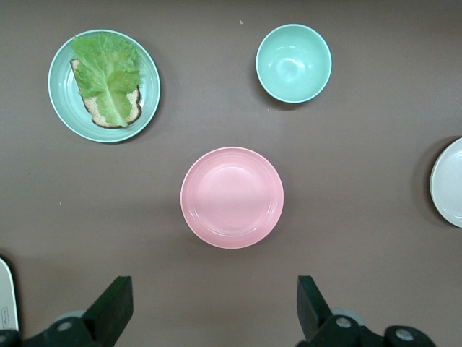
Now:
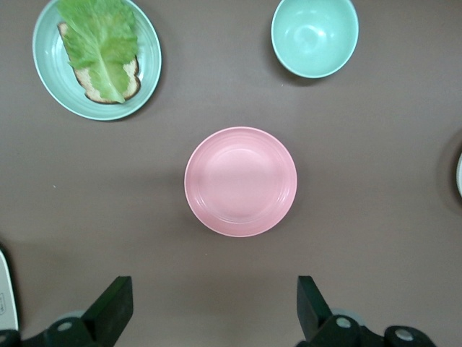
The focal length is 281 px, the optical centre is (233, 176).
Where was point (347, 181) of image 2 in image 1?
[330, 195]
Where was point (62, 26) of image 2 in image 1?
[74, 62]
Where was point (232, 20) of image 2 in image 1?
[222, 55]
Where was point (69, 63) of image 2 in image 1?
[79, 93]
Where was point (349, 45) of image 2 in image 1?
[325, 74]
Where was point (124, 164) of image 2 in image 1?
[125, 182]
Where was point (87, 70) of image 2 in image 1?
[95, 99]
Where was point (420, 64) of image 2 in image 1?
[389, 90]
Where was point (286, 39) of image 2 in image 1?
[270, 70]
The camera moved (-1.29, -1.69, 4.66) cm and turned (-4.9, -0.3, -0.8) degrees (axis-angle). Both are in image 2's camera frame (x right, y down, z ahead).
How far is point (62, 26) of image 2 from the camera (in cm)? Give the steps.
Match in image 1: (74, 62)
Lens distortion: small
Without the rotation = (74, 62) rotated by (4.9, 0.3, 0.8) degrees = (71, 31)
Parallax in x = 71 − 62 = 9 px, too small to triangulate
Estimated depth ≈ 43.7 cm
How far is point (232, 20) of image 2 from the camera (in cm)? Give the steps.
Match in image 1: (222, 55)
Lens distortion: small
Without the rotation = (222, 55) rotated by (4.9, 0.3, 0.8) degrees = (225, 25)
Parallax in x = 225 − 232 = -7 px, too small to triangulate
Estimated depth ≈ 46.4 cm
